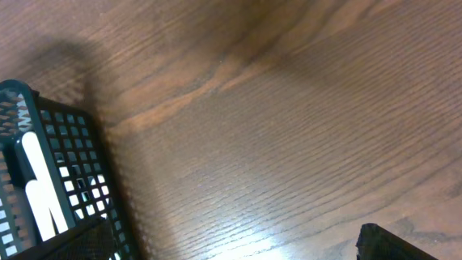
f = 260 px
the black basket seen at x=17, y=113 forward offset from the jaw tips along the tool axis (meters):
0.154
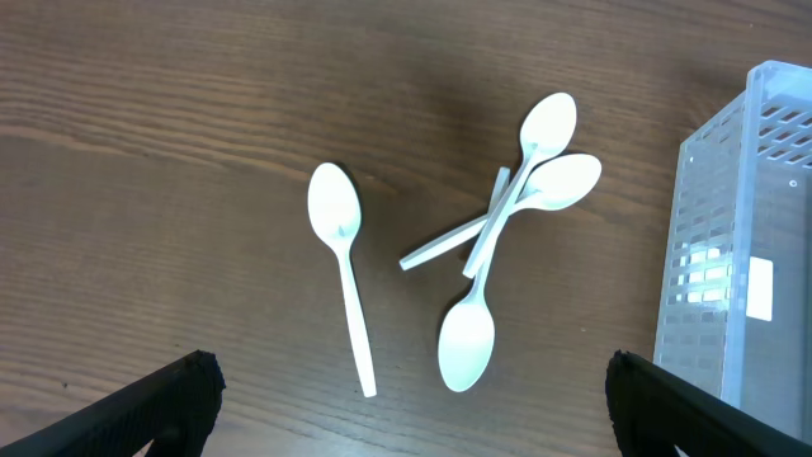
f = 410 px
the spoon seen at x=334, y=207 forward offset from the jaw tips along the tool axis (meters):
0.208
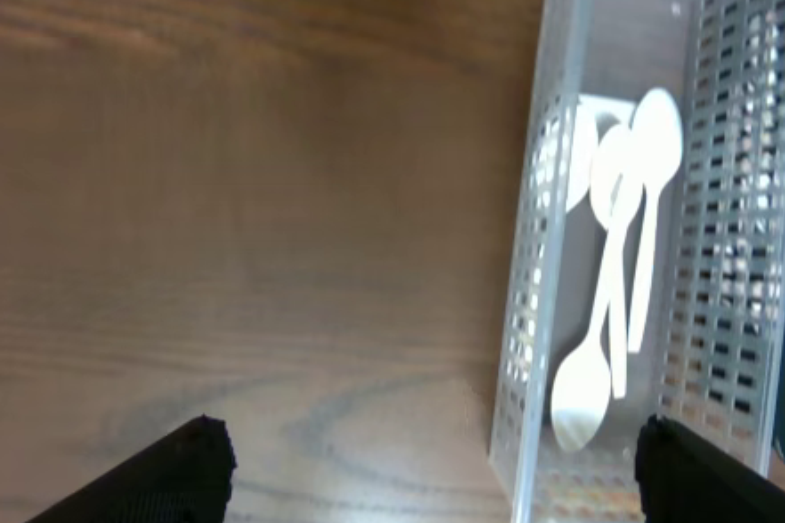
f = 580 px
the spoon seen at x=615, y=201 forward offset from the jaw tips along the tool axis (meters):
0.271
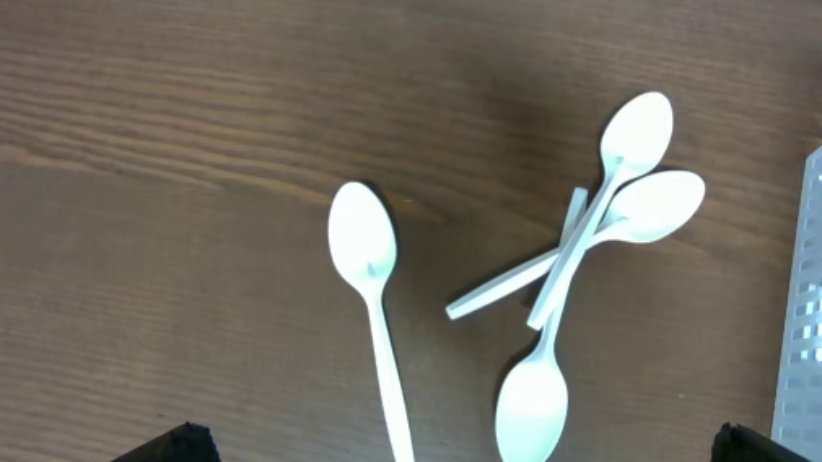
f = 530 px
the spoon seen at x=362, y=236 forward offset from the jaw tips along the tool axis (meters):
0.209
